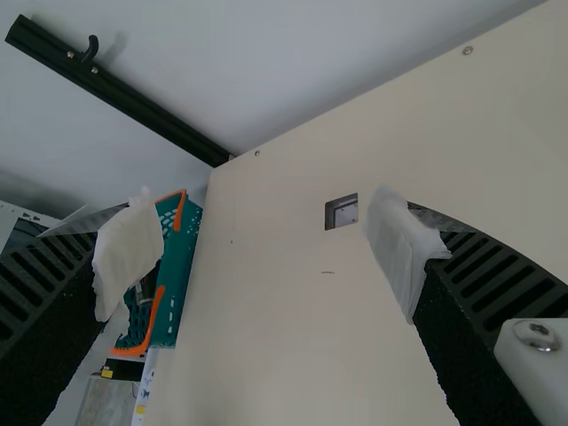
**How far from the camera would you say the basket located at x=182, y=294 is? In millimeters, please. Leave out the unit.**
758

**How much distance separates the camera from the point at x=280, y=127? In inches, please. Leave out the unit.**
31.4

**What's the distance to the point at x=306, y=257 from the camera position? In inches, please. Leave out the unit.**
22.1

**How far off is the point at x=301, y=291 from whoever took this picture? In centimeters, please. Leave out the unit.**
54.3

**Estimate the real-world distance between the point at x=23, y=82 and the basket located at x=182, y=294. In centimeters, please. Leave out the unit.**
56.0

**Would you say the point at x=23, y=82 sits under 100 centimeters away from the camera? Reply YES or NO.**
YES

